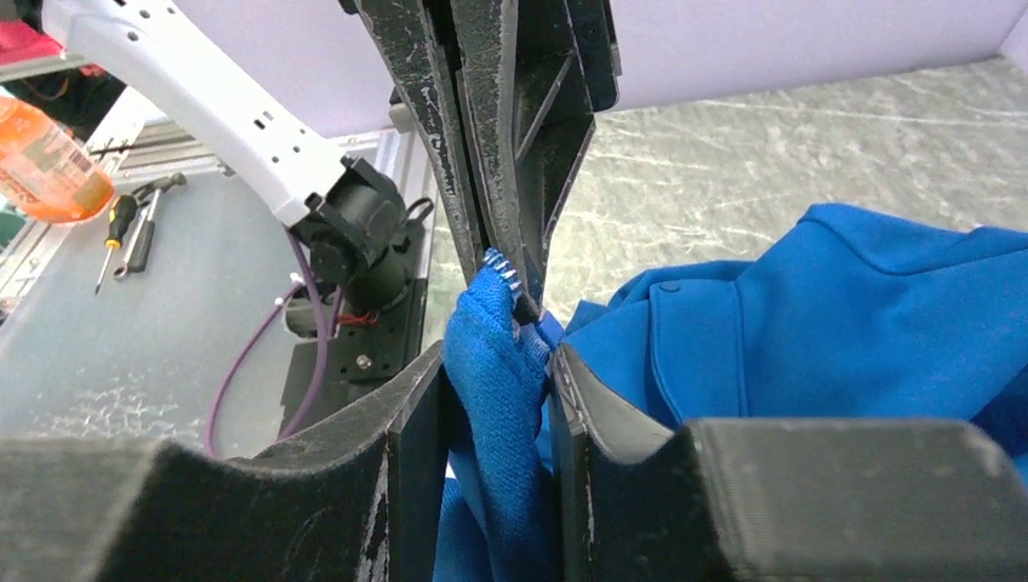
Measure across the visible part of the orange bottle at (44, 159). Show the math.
Real span ≈ 10.9 cm
Edge pixels: (8, 199), (68, 134)
Span in the image = sqrt((68 - 8)^2 + (199 - 134)^2) = 88 px
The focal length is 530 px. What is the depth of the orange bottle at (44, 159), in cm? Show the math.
Distance from the camera = focal length * real span / span in the image = 530 * 10.9 / 88 = 65.6 cm
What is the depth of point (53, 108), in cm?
112.5
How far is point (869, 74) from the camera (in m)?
0.68
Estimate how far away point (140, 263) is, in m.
0.62
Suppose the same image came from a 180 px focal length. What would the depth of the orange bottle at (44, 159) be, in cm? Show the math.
Distance from the camera = focal length * real span / span in the image = 180 * 10.9 / 88 = 22.3 cm
